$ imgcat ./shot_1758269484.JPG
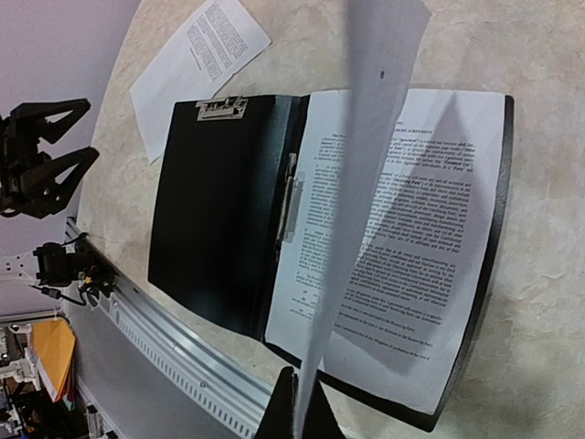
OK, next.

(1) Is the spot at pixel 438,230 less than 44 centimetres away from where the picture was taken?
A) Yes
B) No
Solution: A)
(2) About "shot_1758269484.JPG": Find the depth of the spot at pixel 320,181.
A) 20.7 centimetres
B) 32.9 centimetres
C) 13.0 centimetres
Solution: B)
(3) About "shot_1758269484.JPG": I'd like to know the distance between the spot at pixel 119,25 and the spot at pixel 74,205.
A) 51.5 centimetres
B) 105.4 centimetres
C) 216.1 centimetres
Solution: A)
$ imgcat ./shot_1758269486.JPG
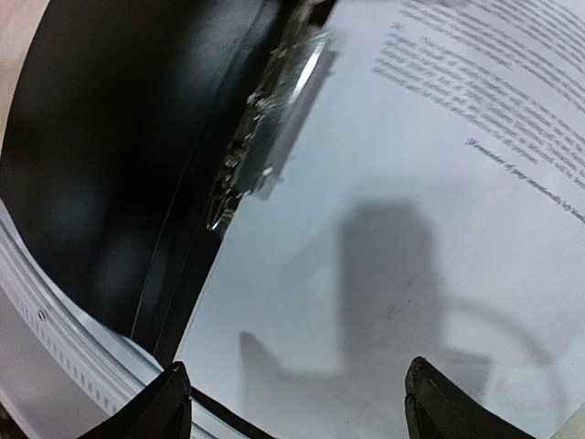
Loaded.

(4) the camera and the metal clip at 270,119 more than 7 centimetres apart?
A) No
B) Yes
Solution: B)
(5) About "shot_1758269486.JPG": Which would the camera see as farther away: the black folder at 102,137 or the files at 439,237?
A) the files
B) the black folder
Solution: B)
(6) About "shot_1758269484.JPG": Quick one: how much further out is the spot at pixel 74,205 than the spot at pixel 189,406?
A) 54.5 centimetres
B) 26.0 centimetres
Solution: B)
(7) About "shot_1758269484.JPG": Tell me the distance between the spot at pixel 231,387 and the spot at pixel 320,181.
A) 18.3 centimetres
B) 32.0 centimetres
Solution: B)
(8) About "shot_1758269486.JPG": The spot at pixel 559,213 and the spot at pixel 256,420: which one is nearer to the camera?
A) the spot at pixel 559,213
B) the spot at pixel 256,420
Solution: A)
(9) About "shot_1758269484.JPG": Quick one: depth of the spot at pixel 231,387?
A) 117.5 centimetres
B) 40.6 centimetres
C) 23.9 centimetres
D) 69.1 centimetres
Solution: B)
